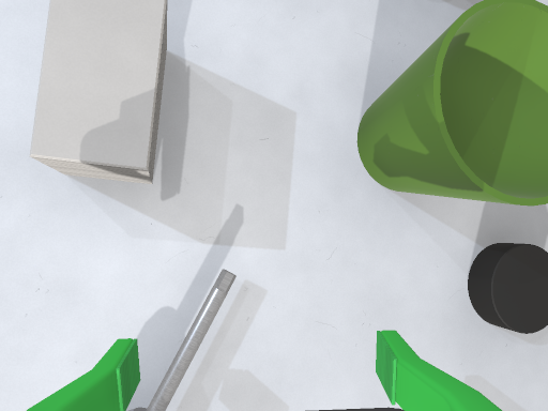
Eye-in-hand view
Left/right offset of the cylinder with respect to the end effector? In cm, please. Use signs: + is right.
15.2
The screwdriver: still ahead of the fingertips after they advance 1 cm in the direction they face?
Yep
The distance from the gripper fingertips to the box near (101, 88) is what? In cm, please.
12.4
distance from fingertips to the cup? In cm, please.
17.9
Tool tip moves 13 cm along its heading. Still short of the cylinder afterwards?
Nope
